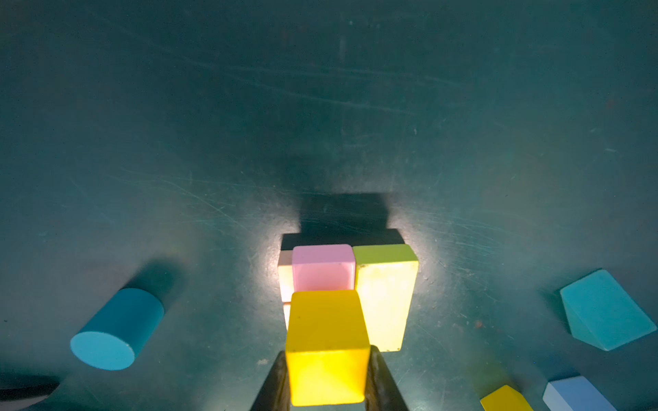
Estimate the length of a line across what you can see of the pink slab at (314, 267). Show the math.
Physical size ≈ 2.9 cm
Edge pixels: (292, 268), (355, 267)
Size in the image = √((355 - 292)² + (268 - 267)²) = 63 px
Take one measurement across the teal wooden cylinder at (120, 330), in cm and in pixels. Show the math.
Physical size ≈ 3.1 cm
Edge pixels: (99, 310), (140, 350)
Size in the image = √((140 - 99)² + (350 - 310)²) = 57 px
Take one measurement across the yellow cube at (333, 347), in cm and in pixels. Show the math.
Physical size ≈ 3.0 cm
Edge pixels: (285, 350), (369, 345)
Size in the image = √((369 - 285)² + (350 - 345)²) = 84 px
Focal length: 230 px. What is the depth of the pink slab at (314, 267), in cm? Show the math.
Distance from the camera = focal length × physical size / size in the image = 230 × 2.9 / 63 = 10.6 cm
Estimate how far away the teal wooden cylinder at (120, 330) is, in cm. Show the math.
Distance from the camera = focal length × physical size / size in the image = 230 × 3.1 / 57 = 12.5 cm
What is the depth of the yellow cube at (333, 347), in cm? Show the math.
Distance from the camera = focal length × physical size / size in the image = 230 × 3.0 / 84 = 8.2 cm
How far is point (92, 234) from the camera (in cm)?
12.6
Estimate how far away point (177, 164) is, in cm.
11.2
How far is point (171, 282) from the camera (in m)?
0.143
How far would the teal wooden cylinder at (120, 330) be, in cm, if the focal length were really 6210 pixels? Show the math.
Distance from the camera = focal length × physical size / size in the image = 6210 × 3.1 / 57 = 337.7 cm
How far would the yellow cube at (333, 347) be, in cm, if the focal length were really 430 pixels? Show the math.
Distance from the camera = focal length × physical size / size in the image = 430 × 3.0 / 84 = 15.4 cm
